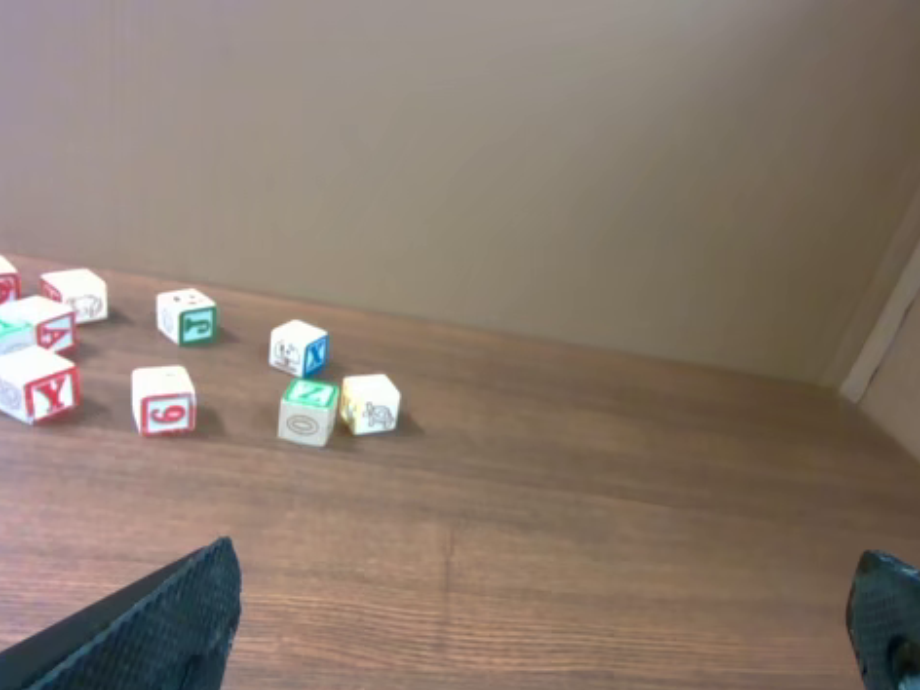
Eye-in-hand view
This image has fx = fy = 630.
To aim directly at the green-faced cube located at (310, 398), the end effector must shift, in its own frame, down.
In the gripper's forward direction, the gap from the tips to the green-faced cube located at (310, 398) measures 28 centimeters.
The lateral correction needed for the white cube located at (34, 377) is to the left.
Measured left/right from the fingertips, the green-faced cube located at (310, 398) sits 15 centimeters left.
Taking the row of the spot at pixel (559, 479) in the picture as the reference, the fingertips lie below it.
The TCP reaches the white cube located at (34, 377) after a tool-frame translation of 29 centimeters left, 9 centimeters down and 24 centimeters forward.
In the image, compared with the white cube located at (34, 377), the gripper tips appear lower.
